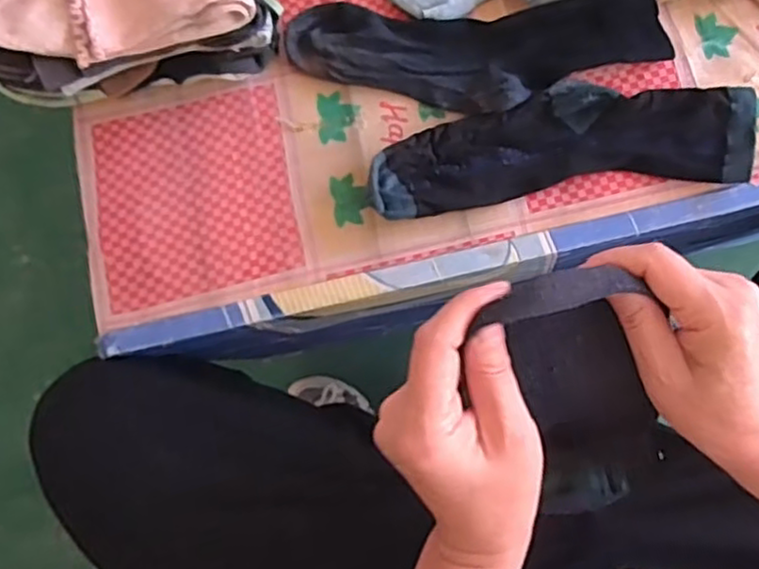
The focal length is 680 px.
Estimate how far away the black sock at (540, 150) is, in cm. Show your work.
Edges: (370, 164), (756, 124)
True size ≈ 29.7 cm
Size in the image = sqrt((756 - 370)^2 + (164 - 124)^2) = 388 px
Depth = focal length * true size / size in the image = 680 * 29.7 / 388 = 52.1 cm
